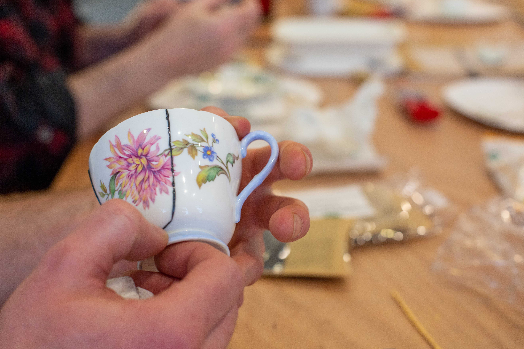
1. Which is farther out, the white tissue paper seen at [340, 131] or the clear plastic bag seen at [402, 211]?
That would be the white tissue paper.
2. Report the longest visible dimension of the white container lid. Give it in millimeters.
close to 198 millimeters
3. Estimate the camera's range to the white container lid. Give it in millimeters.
Approximately 826 millimeters.
